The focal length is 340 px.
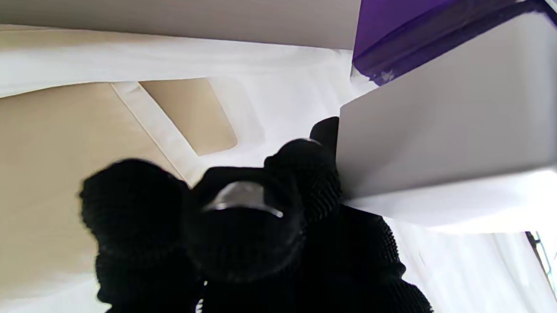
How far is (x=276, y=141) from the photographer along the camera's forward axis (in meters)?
0.527

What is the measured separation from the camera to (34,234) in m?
0.329

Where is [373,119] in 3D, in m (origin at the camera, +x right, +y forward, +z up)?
(0.029, 0.103, 0.011)

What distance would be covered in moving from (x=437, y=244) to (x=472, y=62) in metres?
0.644

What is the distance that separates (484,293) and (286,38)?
2.040 ft

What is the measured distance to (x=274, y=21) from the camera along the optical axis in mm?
521

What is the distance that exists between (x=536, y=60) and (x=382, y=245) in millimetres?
69

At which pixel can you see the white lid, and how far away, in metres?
(461,132), 0.076 metres

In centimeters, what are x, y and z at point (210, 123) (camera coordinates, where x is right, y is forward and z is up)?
(-9.2, 47.7, 4.5)

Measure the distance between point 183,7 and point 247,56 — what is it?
133 mm

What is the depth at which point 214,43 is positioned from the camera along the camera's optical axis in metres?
0.518

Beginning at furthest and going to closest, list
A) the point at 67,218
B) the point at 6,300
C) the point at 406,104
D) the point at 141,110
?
the point at 141,110
the point at 67,218
the point at 6,300
the point at 406,104

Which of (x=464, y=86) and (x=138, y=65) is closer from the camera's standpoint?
(x=464, y=86)

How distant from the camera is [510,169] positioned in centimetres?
6.4

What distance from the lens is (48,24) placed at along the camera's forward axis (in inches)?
15.85

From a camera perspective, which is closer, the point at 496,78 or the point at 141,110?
the point at 496,78

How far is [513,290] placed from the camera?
2.299 feet

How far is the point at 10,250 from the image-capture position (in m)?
0.316
